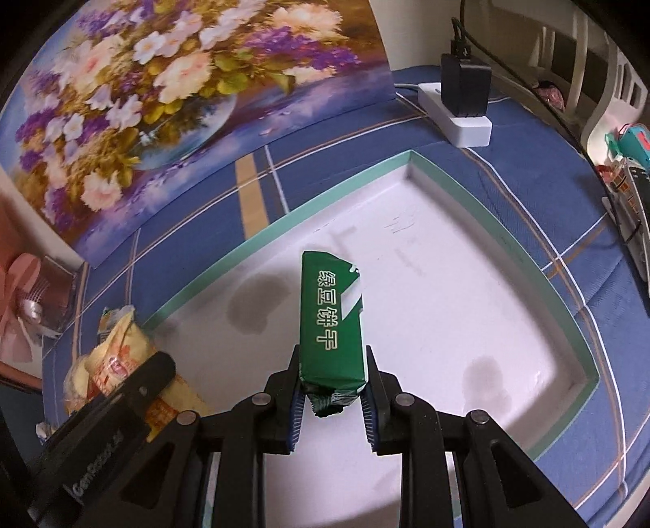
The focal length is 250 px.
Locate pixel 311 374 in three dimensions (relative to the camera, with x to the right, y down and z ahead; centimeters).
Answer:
(-0.6, 2.9, 7.8)

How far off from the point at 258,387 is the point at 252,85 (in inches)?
12.48

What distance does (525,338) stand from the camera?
0.426ft

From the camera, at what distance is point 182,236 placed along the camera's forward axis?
257mm

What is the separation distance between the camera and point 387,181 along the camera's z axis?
0.20m

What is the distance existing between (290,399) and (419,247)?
0.14 meters

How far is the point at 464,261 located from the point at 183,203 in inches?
13.19

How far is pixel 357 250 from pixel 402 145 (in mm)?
137

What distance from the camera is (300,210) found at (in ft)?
0.60

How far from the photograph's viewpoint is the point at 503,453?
0.149 ft

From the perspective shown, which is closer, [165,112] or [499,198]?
[499,198]

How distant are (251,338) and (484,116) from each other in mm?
316

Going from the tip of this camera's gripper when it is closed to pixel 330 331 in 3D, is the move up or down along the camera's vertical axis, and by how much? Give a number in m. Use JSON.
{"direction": "up", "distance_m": 0.020}

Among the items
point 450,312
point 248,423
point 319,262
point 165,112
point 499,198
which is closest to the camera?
point 248,423

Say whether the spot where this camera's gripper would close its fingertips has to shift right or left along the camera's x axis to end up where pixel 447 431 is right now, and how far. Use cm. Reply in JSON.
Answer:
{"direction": "right", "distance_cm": 3.6}

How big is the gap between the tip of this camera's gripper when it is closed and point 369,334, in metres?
0.04

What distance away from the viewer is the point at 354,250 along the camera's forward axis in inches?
7.41

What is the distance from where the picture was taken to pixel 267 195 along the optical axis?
0.24m

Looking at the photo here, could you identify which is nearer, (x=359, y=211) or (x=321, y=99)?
(x=359, y=211)

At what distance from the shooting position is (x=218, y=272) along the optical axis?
18.8cm

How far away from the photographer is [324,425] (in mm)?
146

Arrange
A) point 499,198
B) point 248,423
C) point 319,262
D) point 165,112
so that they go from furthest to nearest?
1. point 165,112
2. point 499,198
3. point 319,262
4. point 248,423

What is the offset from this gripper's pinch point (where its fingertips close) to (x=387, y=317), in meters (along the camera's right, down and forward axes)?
(0.038, -0.015, 0.034)

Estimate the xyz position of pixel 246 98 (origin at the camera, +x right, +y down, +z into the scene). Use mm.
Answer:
(-99, -226, 225)

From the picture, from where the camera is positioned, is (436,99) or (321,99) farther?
(321,99)

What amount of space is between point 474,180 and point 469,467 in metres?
0.22

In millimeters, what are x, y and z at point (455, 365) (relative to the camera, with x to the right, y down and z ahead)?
(81, 51, 139)
